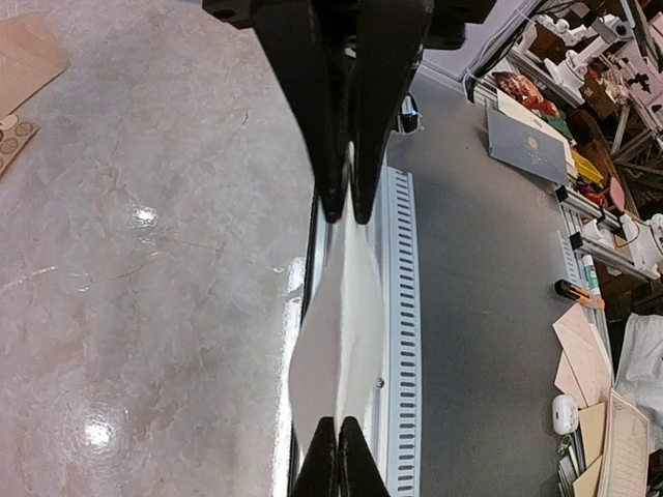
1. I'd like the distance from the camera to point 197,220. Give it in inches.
13.5 in
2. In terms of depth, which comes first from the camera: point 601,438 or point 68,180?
Point 68,180
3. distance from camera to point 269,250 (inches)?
14.2 in
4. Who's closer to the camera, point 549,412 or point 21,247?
Point 21,247
